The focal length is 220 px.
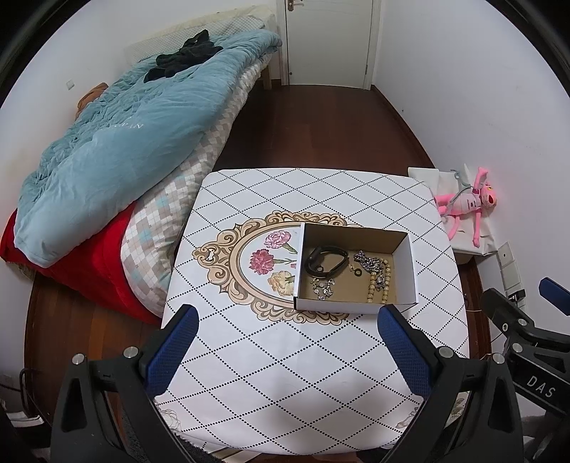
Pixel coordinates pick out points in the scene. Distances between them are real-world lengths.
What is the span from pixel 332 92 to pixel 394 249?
2.00 m

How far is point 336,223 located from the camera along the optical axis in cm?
41.4

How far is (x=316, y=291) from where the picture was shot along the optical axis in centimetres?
34.5

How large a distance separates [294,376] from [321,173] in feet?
1.37

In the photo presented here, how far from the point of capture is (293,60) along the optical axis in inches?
61.90

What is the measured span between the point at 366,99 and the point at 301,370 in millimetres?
2178

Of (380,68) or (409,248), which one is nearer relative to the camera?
(409,248)

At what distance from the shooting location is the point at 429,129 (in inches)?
39.36

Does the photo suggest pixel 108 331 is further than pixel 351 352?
Yes

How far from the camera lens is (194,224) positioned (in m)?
0.42

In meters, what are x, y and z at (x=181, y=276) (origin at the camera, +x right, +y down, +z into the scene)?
(-0.193, 0.063, 0.367)

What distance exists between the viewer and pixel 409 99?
1141 millimetres

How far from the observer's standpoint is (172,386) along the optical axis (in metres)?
0.27

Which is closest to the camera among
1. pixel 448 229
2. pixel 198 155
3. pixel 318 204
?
pixel 318 204

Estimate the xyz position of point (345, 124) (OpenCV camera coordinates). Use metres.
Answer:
(0.424, -0.852, 1.382)

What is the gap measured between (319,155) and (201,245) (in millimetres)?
1017

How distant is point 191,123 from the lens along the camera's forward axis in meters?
0.47
